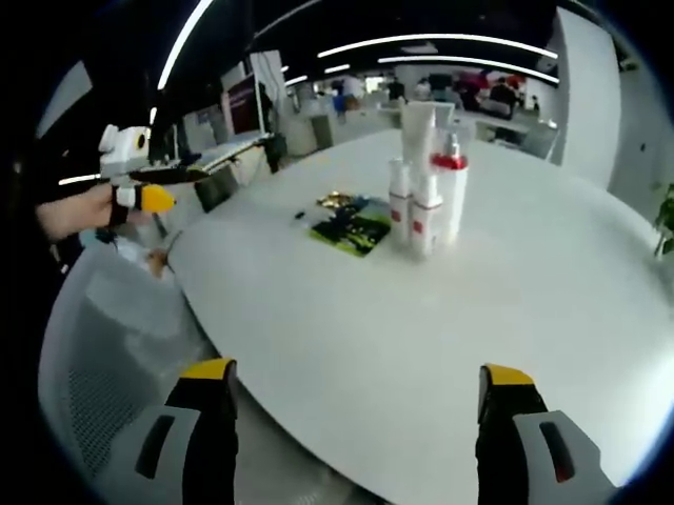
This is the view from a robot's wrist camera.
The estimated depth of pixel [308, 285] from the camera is 27.8 cm.
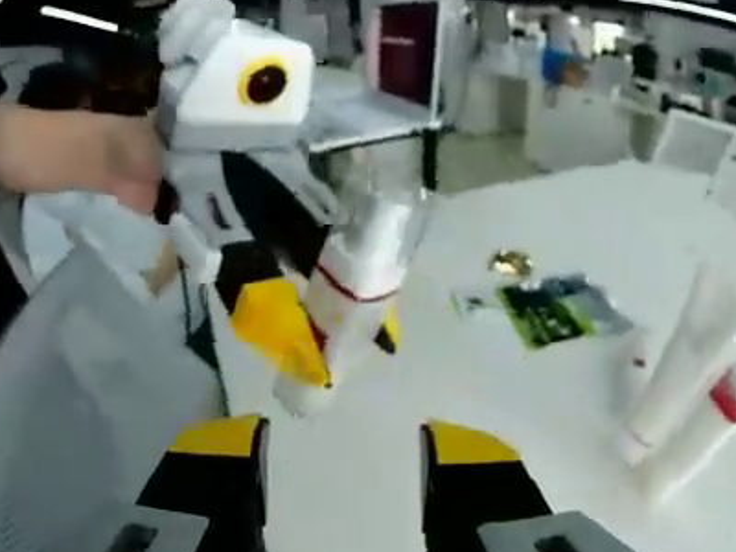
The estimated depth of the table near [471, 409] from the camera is 34.0 cm.
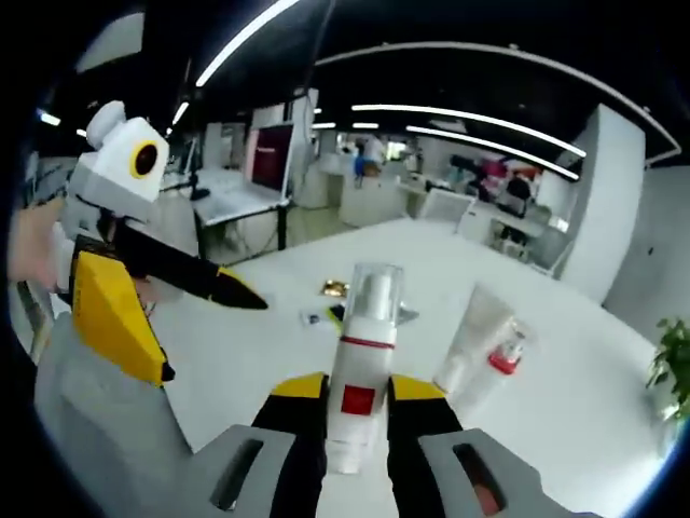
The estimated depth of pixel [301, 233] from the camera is 273.5 cm.
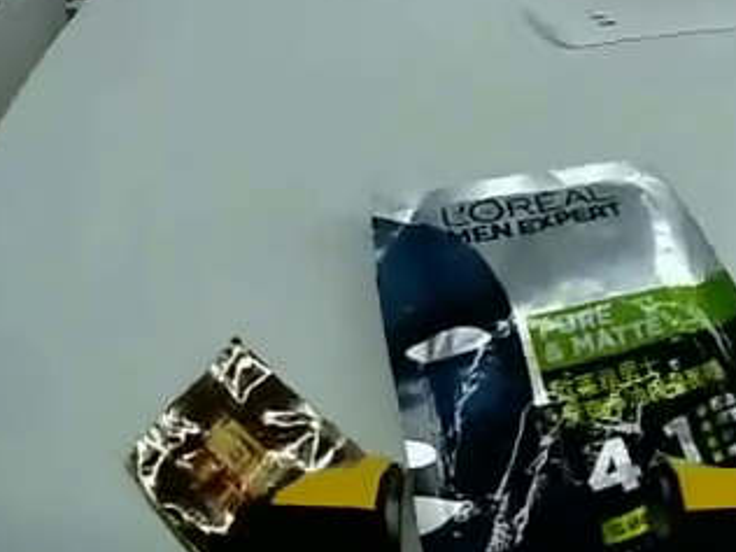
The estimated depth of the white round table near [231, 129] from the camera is 24.3 cm.
